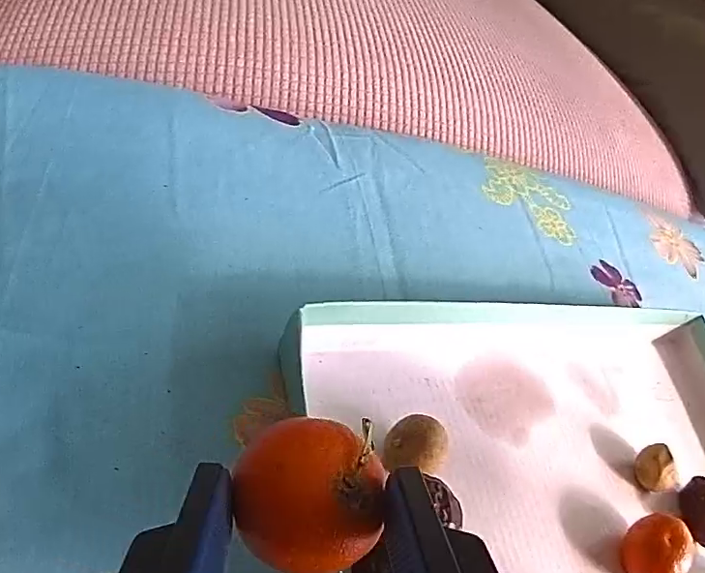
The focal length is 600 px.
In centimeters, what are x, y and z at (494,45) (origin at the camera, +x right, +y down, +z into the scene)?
(14.6, -24.4, 55.4)

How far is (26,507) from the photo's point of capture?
0.167 meters

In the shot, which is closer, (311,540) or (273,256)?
(311,540)

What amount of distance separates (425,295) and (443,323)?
0.036 metres

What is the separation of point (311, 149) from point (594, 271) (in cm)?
20.5

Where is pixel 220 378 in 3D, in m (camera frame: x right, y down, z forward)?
(-0.052, 0.037, 0.230)

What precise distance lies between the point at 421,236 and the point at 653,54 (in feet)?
1.919

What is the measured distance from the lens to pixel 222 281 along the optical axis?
0.259 metres

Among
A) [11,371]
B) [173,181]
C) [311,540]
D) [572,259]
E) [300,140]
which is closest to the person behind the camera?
[311,540]

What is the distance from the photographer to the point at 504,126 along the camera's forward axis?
0.486 meters

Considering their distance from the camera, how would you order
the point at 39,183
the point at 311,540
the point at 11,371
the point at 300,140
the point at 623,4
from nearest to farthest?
the point at 311,540 < the point at 11,371 < the point at 39,183 < the point at 300,140 < the point at 623,4

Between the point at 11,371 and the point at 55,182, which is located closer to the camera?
the point at 11,371

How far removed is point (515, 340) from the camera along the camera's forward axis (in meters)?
0.299

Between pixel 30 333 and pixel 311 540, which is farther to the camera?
pixel 30 333

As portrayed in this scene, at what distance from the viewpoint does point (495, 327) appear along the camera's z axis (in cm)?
28.5

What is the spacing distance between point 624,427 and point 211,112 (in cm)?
29.4

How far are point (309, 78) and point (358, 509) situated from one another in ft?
1.197

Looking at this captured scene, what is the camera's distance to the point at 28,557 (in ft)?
0.514

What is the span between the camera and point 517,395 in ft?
0.930

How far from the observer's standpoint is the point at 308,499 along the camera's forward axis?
10.3cm

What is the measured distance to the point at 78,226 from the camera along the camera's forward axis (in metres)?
0.244

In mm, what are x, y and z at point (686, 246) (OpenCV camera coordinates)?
(305, -40, 480)

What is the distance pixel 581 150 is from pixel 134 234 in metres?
0.428
